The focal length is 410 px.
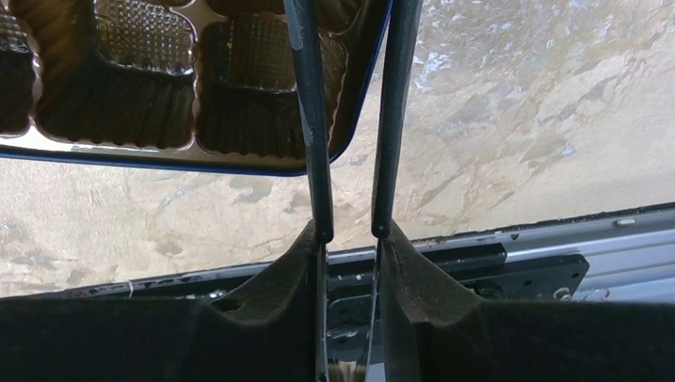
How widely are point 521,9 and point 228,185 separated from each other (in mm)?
164

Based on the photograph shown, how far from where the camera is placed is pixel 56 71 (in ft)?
0.406

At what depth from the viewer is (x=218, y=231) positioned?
236 mm

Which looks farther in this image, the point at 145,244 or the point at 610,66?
the point at 145,244

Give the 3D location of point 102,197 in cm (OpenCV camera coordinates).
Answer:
(-11.7, 0.3, 20.8)

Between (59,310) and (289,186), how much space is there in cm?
18.7

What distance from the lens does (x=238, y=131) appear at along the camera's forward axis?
14.5cm

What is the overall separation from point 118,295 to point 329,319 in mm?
139

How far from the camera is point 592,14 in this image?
18.2cm

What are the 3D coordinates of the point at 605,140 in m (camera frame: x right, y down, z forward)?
(0.162, -0.030, 0.237)

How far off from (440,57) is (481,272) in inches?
6.77

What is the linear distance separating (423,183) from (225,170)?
133mm

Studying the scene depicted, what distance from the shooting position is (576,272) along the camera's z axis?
309 mm

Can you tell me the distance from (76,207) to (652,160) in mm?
341

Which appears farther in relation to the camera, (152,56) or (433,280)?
(152,56)

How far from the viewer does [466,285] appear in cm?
28.8

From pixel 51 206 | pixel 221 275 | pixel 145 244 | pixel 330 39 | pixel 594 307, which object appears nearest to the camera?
pixel 594 307

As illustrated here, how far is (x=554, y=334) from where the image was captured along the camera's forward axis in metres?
0.032

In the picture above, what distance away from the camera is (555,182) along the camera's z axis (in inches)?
10.00

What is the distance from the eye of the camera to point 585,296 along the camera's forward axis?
34.8 centimetres

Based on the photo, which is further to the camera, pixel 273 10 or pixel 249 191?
pixel 249 191

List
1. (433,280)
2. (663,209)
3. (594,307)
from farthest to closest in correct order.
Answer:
1. (663,209)
2. (433,280)
3. (594,307)

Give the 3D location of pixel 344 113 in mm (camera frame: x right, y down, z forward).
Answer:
(2, -25, 130)
